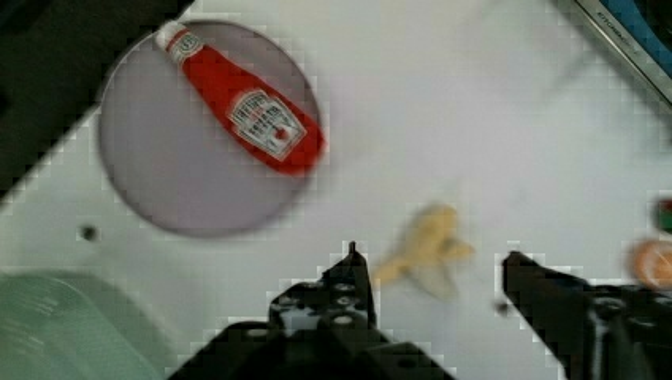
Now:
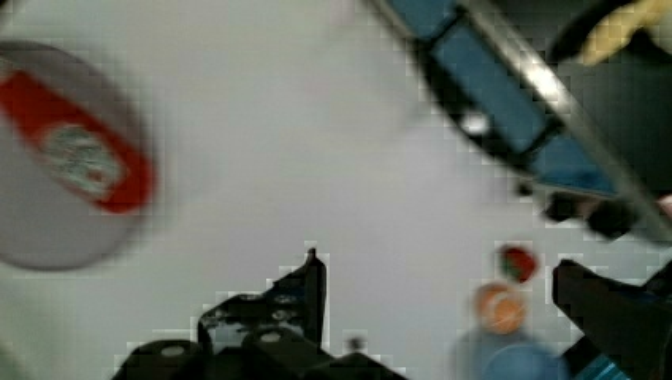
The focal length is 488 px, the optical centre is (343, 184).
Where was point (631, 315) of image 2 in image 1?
on the gripper
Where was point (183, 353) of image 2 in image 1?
on the gripper
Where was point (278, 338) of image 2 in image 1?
on the gripper
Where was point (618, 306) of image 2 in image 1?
on the gripper
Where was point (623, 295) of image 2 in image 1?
on the gripper
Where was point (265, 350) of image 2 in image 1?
on the gripper
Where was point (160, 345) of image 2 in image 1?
on the gripper
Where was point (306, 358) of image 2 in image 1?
on the gripper
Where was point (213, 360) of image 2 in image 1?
on the gripper
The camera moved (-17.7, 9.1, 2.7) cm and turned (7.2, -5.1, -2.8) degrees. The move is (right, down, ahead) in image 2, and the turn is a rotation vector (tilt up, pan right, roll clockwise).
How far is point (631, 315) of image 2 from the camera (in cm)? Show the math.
In image 1: it moves with the camera, so can't triangulate
Estimated depth ≈ 12.7 cm
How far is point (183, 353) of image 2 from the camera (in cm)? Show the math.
In image 1: it moves with the camera, so can't triangulate
Estimated depth ≈ 9.4 cm
